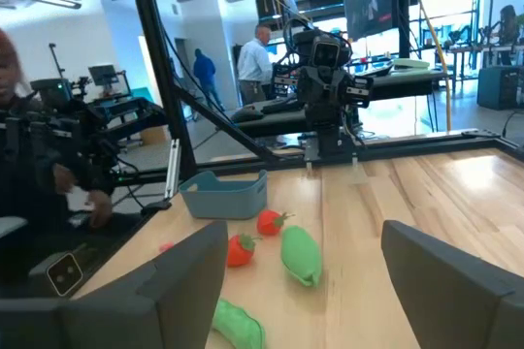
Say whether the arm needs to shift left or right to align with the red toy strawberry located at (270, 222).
Left

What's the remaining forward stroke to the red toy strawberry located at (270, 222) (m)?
0.34 metres

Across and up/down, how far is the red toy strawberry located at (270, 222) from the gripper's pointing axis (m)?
Left 0.02 metres and down 0.18 metres

